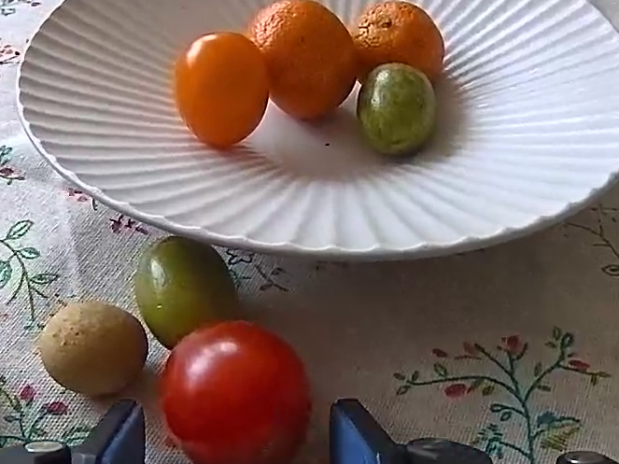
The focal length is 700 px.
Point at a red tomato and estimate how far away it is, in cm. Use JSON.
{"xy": [234, 396], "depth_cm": 14.6}
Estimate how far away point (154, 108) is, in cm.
23.5
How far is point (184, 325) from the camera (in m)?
0.175
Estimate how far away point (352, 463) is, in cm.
11.2
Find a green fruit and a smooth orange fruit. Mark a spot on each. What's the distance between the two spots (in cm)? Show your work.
Green fruit: pixel (183, 284), depth ≈ 17.7 cm
Smooth orange fruit: pixel (220, 90), depth ≈ 21.5 cm
Offset across the image ≈ 6.0 cm
Depth offset = 21.5 − 17.7 = 3.8 cm
Total distance = √(offset across the image² + depth offset²) = √(6.0² + 3.8²) = 7.1 cm
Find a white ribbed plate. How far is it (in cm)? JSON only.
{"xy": [566, 142], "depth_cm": 19.2}
